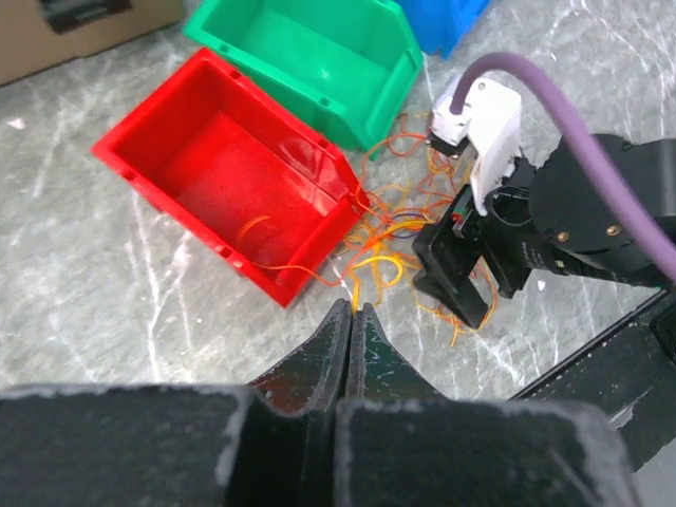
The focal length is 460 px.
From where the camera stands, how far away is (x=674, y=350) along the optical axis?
430 mm

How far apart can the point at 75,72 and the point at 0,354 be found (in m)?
0.252

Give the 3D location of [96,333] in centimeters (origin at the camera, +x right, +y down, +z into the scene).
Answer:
(-19.8, 6.6, 39.1)

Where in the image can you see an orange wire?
(355, 294)

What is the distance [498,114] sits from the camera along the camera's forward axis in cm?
26.1

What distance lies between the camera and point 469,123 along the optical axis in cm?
25.5

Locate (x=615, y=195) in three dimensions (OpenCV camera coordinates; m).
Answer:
(0.096, -0.020, 0.151)

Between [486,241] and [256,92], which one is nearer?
[486,241]

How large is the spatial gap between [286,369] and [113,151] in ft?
1.028

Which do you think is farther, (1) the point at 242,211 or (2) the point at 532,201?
(1) the point at 242,211

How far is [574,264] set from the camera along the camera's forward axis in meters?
0.265

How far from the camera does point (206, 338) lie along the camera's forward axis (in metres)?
0.399

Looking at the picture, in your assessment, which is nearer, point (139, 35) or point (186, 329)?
point (186, 329)

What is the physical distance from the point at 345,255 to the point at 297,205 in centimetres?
6.4

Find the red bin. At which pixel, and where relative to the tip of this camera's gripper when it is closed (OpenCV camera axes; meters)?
(193, 158), offset (-0.137, -0.104, 0.277)

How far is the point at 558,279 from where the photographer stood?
17.44 inches

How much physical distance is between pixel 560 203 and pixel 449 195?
247 millimetres

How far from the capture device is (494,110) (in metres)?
0.261

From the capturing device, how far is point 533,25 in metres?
0.503
